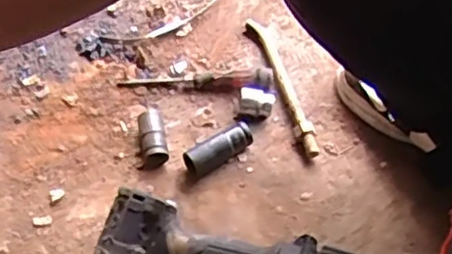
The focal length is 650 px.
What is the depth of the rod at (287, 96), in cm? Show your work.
Edges: (250, 19), (316, 157)
Real span ~ 18.8 cm
Span in pixels = sqrt((316 - 250)**2 + (157 - 19)**2) = 153 px
Depth = focal length * real span / span in pixels = 650 * 18.8 / 153 = 79.9 cm
